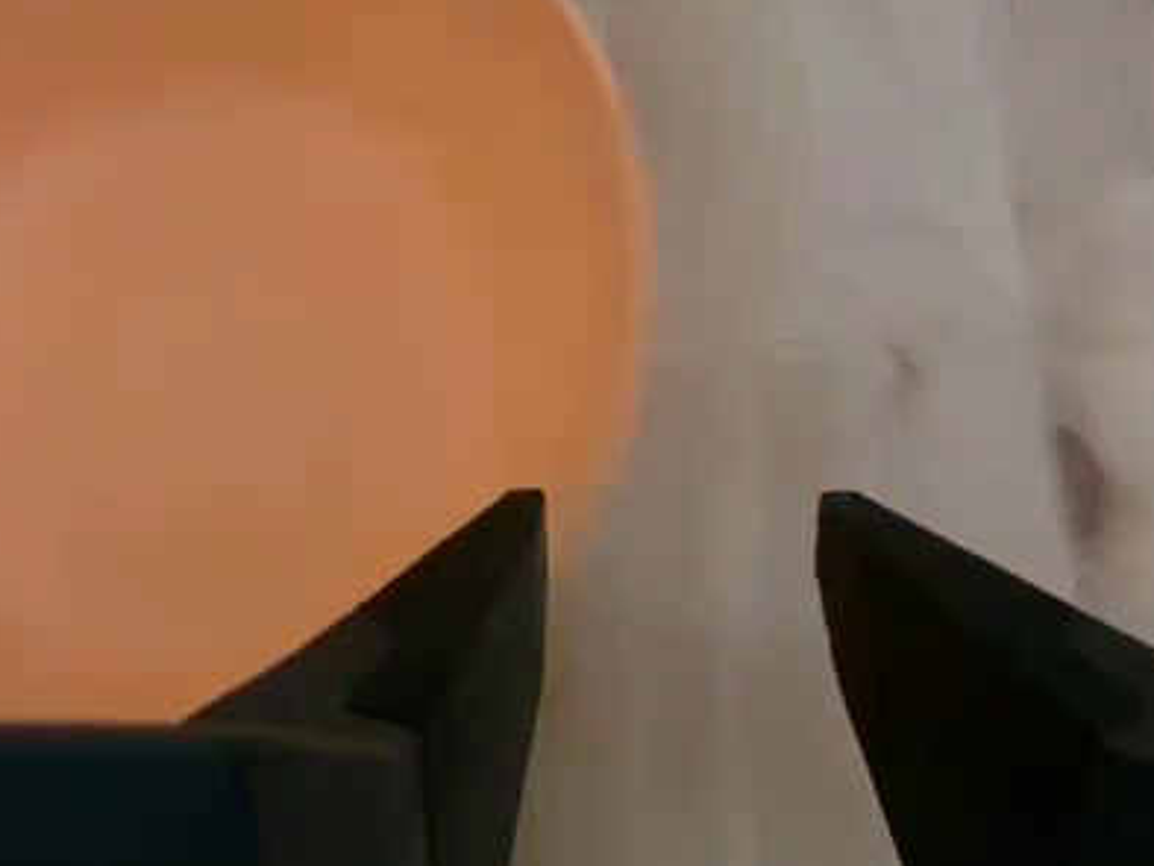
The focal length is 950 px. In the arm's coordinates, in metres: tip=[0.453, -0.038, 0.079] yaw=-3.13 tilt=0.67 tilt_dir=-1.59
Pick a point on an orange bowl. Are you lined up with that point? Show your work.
Orange bowl: pixel (148, 192)
Where the gripper would land if lowered straight down: (637, 587)
Error right in the picture: about -0.102 m
Error up in the picture: about 0.078 m
Picture right, in the arm's axes = (cos(yaw), sin(yaw)) = (cos(-3.13), sin(-3.13)) = (-1.000, -0.012)
Picture up, in the arm's axes = (-sin(yaw), cos(yaw)) = (0.012, -1.000)
Move = error right * picture right + error up * picture up = -0.102 * (-1.000, -0.012) + 0.078 * (0.012, -1.000) = (0.103, -0.077) m
New position = tip + move = (0.453, -0.038) + (0.103, -0.077) = (0.556, -0.115) m
Distance to move = sqrt(0.103^2 + (-0.077)^2) = 0.129 m
Lined up (within 0.02 m)? 0.129 >= 0.02, so no
